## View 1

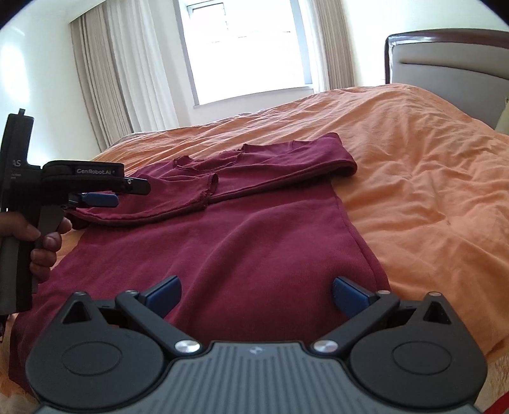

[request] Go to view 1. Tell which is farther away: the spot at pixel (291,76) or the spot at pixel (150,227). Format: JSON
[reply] {"result": "spot at pixel (291,76)"}
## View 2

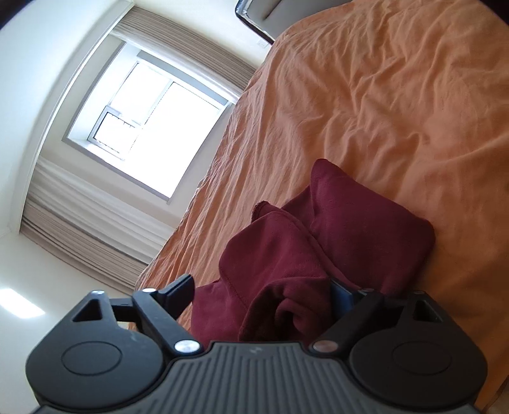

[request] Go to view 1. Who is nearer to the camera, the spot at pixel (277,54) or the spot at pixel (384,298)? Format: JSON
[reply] {"result": "spot at pixel (384,298)"}
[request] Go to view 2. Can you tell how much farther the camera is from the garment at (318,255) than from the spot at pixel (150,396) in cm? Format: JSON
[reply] {"result_cm": 12.2}
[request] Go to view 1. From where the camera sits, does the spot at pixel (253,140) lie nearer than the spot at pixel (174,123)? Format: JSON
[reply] {"result": true}
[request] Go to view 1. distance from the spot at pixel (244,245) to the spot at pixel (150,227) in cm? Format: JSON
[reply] {"result_cm": 16.5}
